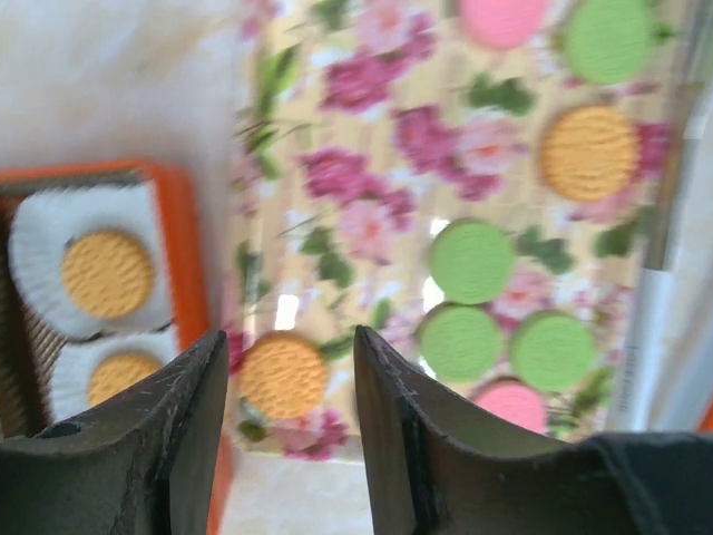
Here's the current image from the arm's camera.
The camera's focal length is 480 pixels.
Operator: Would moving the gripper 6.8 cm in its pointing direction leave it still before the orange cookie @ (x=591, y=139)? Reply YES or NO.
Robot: YES
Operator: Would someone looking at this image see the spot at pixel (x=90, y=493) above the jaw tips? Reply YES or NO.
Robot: NO
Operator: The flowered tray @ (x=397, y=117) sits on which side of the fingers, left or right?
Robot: right
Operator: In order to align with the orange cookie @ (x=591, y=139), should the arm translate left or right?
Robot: right
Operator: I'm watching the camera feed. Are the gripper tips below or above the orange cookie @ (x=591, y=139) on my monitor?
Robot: below
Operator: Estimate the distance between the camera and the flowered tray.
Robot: 25.1 cm
